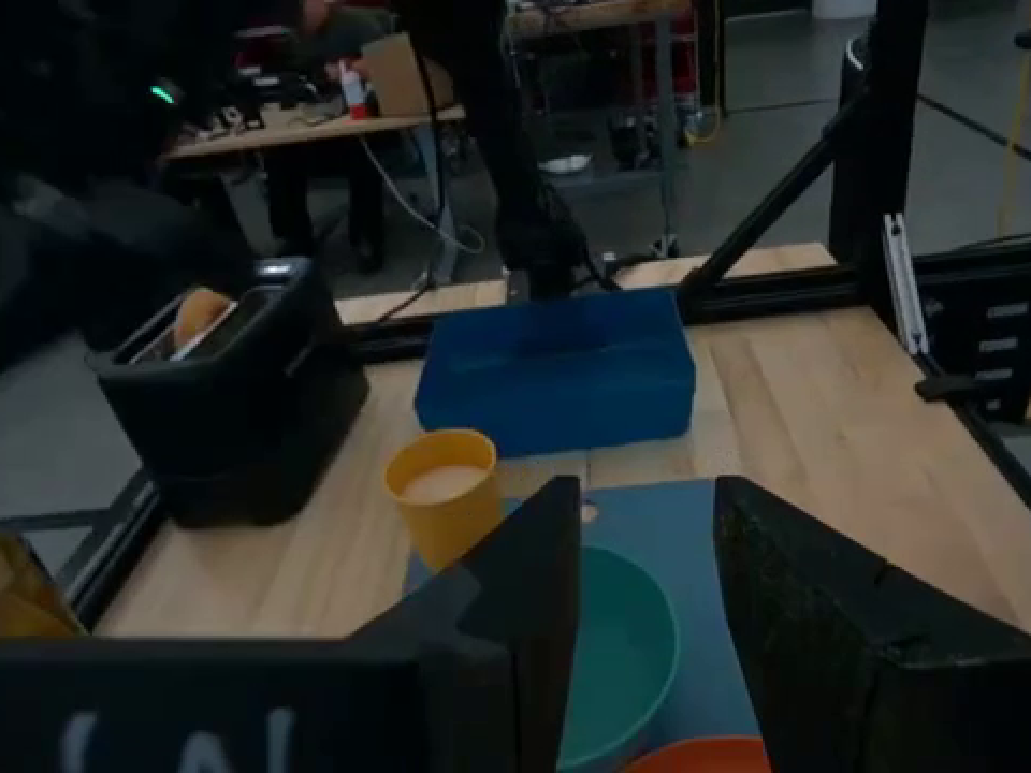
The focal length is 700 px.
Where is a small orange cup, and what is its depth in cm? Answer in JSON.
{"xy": [441, 471], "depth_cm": 51.5}
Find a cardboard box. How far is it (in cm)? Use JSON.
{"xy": [387, 54], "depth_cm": 263.3}
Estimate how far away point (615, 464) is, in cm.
62.8
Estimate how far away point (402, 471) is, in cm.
50.6
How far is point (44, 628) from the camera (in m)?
0.38
